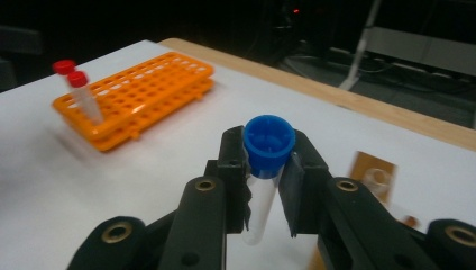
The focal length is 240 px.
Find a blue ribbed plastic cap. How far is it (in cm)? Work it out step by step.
Position in the image: (269, 135)
Edge pixels: (269, 115), (269, 177)
Span in the image = 177 - 115 = 62 px
Real span ≈ 2.3 cm
Distance from the camera = focal length × real span / span in the image = 240 × 2.3 / 62 = 8.9 cm
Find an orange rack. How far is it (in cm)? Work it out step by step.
Position in the image: (139, 95)
Edge pixels: (73, 128), (213, 69)
Span in the image = √((213 - 73)² + (128 - 69)²) = 152 px
Real span ≈ 23.8 cm
Distance from the camera = focal length × real span / span in the image = 240 × 23.8 / 152 = 37.6 cm
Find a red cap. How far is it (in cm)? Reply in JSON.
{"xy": [63, 66], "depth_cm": 28.0}
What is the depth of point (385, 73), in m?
1.81
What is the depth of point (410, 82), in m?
1.73
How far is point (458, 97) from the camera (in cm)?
158.9
